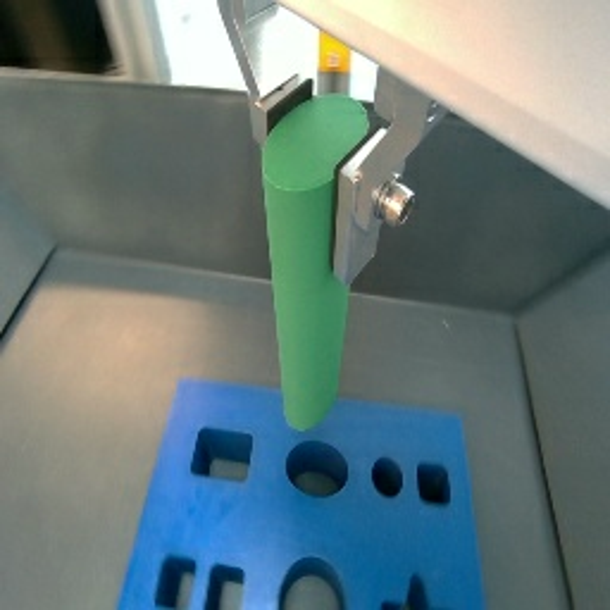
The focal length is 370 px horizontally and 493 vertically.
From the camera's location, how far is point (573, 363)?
0.326 metres

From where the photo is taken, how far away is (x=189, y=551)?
0.807ft

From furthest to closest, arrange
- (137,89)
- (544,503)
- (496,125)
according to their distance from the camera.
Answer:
(137,89)
(544,503)
(496,125)

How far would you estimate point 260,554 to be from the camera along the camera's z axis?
0.805ft

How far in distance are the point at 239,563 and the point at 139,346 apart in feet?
0.694

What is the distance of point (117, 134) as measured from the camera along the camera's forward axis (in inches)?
14.20

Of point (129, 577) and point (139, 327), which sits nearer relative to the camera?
point (129, 577)

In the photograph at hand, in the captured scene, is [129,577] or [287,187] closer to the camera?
[287,187]

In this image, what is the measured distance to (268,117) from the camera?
0.402 feet

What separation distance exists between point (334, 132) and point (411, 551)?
0.215 metres

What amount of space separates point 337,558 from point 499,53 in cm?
23.9

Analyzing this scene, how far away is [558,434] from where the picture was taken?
31.4 centimetres

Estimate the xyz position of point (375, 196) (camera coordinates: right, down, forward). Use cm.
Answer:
(2.3, -2.4, 11.0)

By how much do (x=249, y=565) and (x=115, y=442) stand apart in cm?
16.6

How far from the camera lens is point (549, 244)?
0.349 m

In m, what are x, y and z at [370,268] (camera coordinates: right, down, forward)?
(0.077, -0.030, 0.399)

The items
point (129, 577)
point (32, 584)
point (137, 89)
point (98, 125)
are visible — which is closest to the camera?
point (129, 577)

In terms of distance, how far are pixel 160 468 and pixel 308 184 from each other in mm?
225

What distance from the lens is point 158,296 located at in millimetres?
415

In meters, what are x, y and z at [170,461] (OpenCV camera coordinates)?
(-0.095, 0.087, 0.275)

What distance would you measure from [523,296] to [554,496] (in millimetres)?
151

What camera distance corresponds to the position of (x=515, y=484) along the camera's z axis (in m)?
0.314

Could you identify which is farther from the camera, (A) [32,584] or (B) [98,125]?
(B) [98,125]
